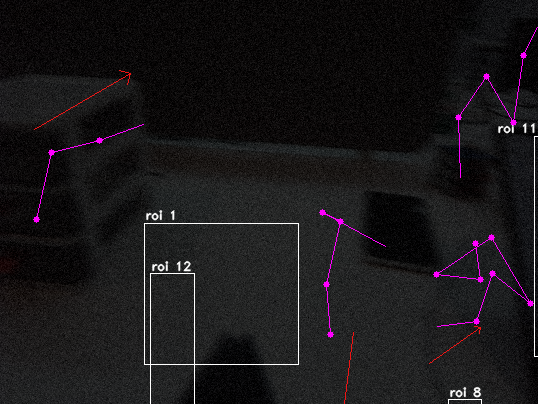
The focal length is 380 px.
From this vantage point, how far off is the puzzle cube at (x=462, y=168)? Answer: 0.535 metres.
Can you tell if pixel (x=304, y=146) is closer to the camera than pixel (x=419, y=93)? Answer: No.
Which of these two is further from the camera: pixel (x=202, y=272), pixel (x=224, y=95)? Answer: Pixel (x=224, y=95).
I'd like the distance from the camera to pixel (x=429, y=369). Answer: 0.292 metres.
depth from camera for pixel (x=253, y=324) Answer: 0.326 metres.
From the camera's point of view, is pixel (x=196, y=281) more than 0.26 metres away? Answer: Yes.
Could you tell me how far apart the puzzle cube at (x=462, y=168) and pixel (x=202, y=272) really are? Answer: 0.383 metres.
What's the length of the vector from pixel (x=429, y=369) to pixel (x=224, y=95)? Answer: 0.493 metres.
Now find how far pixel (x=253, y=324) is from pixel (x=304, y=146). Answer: 0.425 metres.
